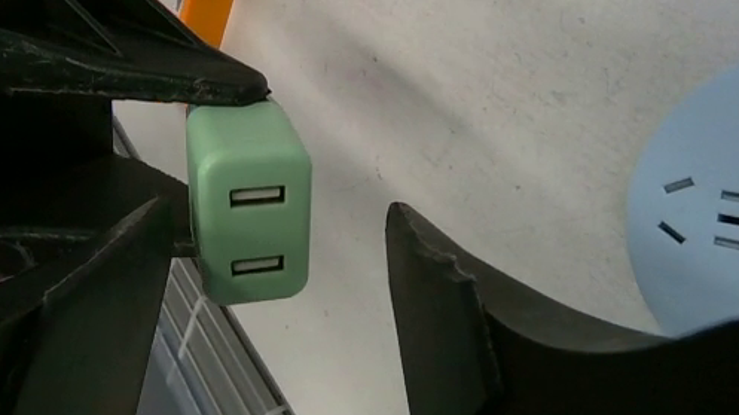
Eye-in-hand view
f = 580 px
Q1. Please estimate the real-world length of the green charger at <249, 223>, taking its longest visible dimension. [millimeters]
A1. 48 mm, roughly.

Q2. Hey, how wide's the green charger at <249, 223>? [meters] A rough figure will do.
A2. Somewhere near 0.03 m.

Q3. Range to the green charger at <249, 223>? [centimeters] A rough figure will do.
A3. 13 cm, roughly.

